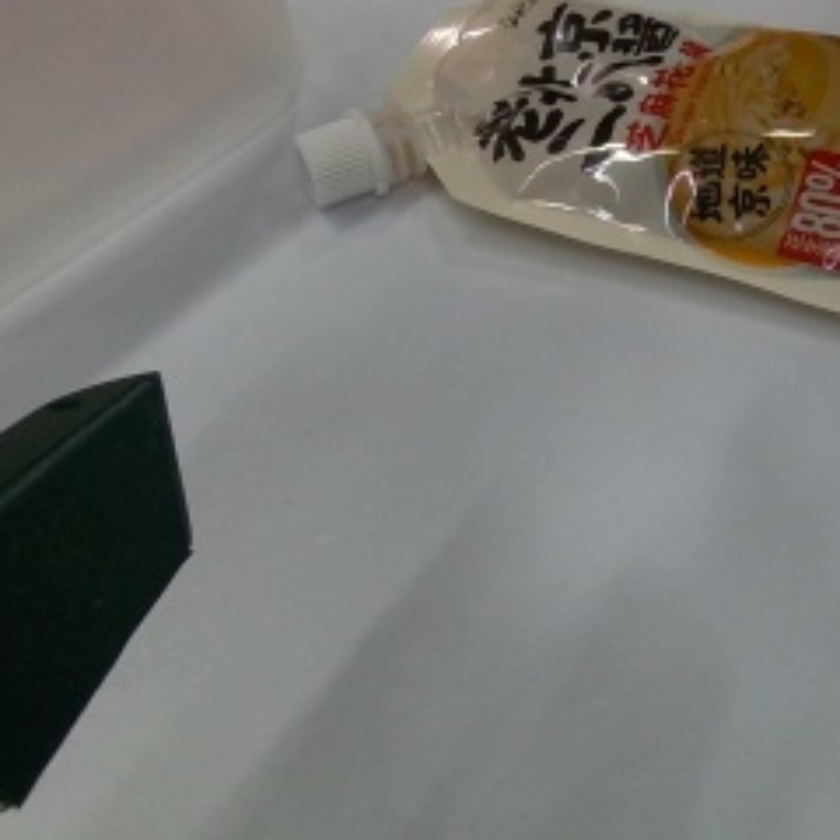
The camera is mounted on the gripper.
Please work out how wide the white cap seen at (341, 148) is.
2 cm
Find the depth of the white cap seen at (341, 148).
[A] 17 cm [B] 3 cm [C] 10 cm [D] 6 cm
A
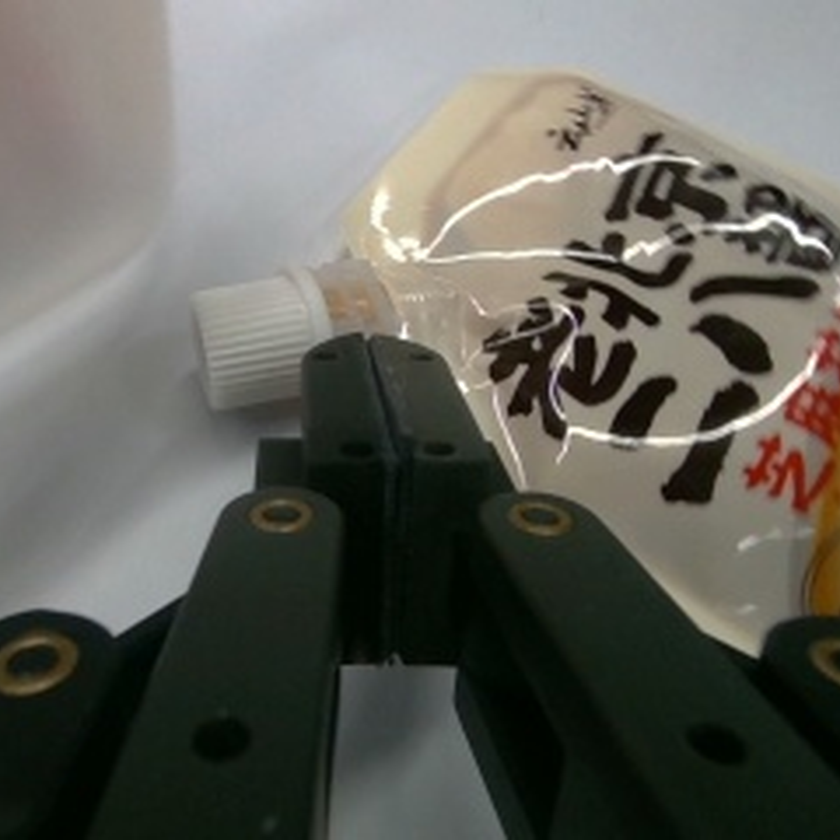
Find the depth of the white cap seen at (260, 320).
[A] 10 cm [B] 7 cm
A
